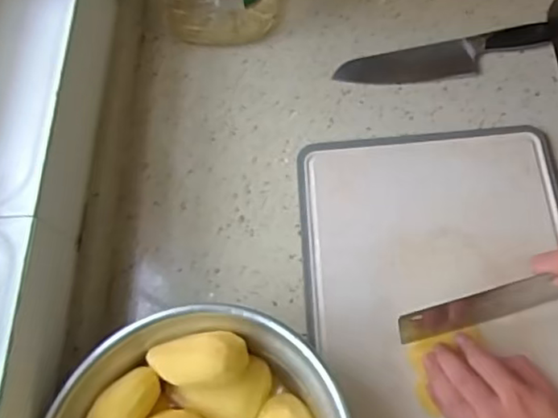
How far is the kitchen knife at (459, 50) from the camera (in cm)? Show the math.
Opposite edges: (333, 79), (555, 35)
Real size parallel to the image plane ≈ 28.0 cm
Size in pixels = √((555 − 333)² + (79 − 35)²) = 226 px
Focal length ≈ 590 px
Depth = focal length × real size ÷ size in pixels = 590 × 28.0 ÷ 226 = 73.1 cm
